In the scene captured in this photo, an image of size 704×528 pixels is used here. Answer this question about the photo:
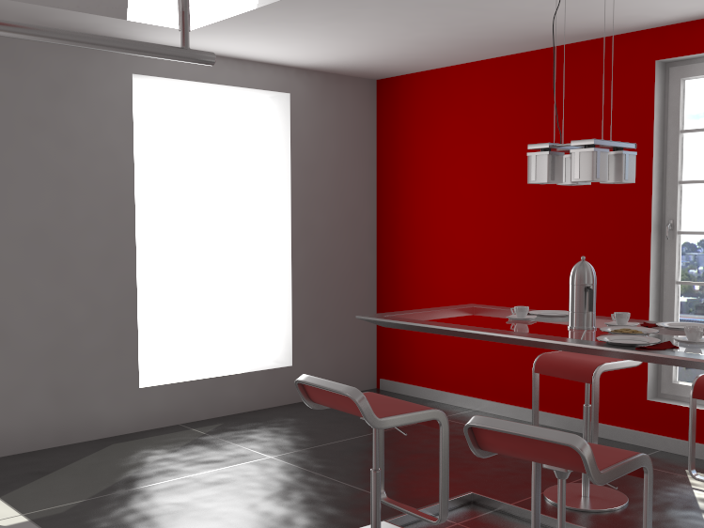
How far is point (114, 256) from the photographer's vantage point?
550 centimetres

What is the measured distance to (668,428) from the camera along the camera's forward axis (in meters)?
5.12

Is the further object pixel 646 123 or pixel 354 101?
pixel 354 101

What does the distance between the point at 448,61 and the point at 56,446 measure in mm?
3821

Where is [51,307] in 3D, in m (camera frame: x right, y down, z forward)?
(-1.89, 0.27, 5.23)

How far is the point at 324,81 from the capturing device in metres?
6.62

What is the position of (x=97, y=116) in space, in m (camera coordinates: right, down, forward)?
(-1.64, -0.95, 5.39)

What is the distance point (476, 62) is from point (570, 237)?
1.52 metres

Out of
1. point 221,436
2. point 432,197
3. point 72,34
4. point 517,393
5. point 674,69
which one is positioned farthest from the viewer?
point 432,197

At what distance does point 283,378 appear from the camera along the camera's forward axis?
6.45 meters

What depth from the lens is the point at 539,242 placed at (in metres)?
5.80

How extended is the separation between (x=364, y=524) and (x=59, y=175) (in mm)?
2924

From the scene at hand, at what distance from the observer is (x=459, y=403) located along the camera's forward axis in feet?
20.9

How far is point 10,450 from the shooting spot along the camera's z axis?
5.09 m

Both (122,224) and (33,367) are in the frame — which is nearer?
(33,367)

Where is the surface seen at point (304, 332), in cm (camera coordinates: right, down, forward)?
(-38, 54, 657)

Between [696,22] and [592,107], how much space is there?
2.66 feet

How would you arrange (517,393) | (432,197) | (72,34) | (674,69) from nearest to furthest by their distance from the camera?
1. (72,34)
2. (674,69)
3. (517,393)
4. (432,197)

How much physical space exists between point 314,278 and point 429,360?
1.12m

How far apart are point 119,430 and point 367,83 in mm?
3392

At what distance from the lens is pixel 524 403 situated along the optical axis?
19.5 feet

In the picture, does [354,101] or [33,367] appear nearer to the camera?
[33,367]

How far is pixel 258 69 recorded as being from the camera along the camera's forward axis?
6.20 meters
